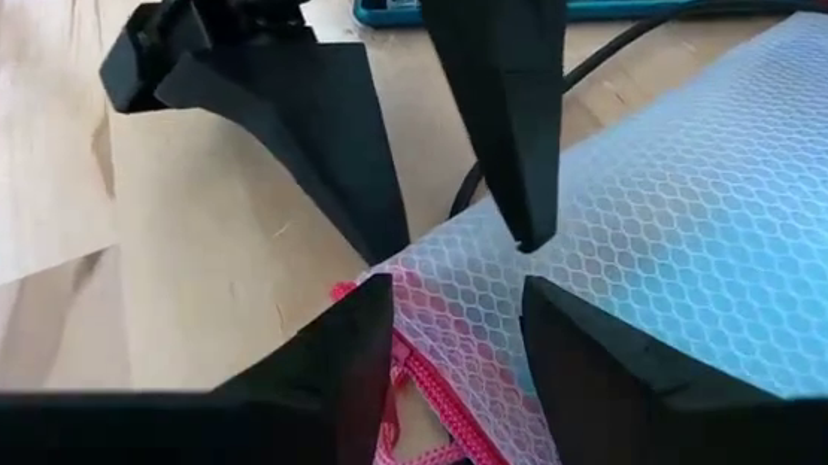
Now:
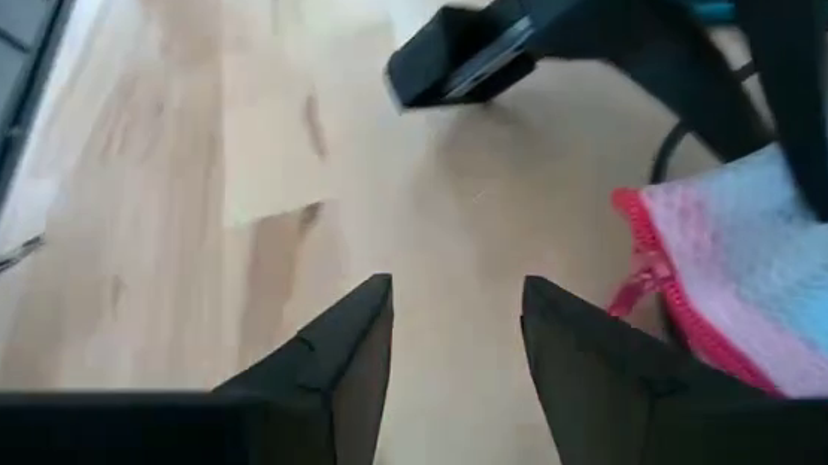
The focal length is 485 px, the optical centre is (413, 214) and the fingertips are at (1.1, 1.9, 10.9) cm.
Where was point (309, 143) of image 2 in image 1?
[97, 184]
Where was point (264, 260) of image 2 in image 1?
[27, 327]
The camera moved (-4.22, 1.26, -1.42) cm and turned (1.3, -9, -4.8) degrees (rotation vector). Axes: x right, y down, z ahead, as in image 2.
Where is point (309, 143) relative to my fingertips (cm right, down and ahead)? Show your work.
Match in image 1: (97, 184)
Lens distortion: small
With the camera's turn undone = (97, 184) rotated by (-1.3, 9, 4.8) degrees = (199, 176)
Parallax in x = 199 − 309 = -110 px
Pixels from centre = 199 − 413 = -214 px
Depth = (focal length × move right − pixels from centre × move ahead) / parallax = (485 × (-4.22) − (-214) × (-1.42)) / (-110) = (-2046.7 − 303.88) / (-110) = -2350.58 / (-110) = 21.4 cm
Right of the camera = (x − centre x) × depth / focal length = (309 − 413) × 21.4 / 485 = -4.6 cm
Down from the camera = (y − centre y) × depth / focal length = (143 − 214) × 21.4 / 485 = -3.1 cm
From the fingertips = (right, down, depth) − fingertips = (-4.6, -3.1, 21.4) − (1.1, 1.9, 10.9) = (-5.7, -5.0, 10.5) cm
Between the fingers? no
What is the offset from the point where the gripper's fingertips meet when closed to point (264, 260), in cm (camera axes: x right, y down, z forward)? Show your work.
Match in image 1: (27, 327)
Lens distortion: small
With the camera's turn undone = (27, 327) rotated by (-1.3, 9, 4.8) degrees = (130, 300)
Parallax in x = 130 − 264 = -134 px
Pixels from centre = 130 − 413 = -283 px
Depth = (focal length × move right − pixels from centre × move ahead) / parallax = (485 × (-4.22) − (-283) × (-1.42)) / (-134) = (-2046.7 − 401.86) / (-134) = -2448.56 / (-134) = 18.3 cm
Right of the camera = (x − centre x) × depth / focal length = (264 − 413) × 18.3 / 485 = -5.6 cm
Down from the camera = (y − centre y) × depth / focal length = (260 − 214) × 18.3 / 485 = 1.7 cm
From the fingertips = (right, down, depth) − fingertips = (-5.6, 1.7, 18.3) − (1.1, 1.9, 10.9) = (-6.7, -0.2, 7.4) cm
Between the fingers? no
